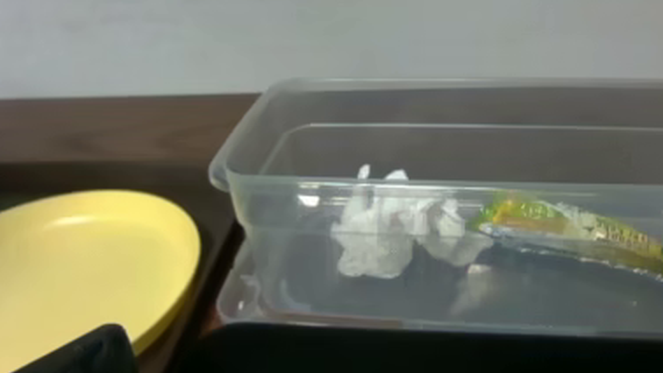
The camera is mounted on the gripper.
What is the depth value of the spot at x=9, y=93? 26.7 inches
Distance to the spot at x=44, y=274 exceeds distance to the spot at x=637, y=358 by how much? 5.9 inches
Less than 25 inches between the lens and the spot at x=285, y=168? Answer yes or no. Yes
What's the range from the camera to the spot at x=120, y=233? 16.6 inches
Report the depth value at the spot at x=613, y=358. 9.8 inches
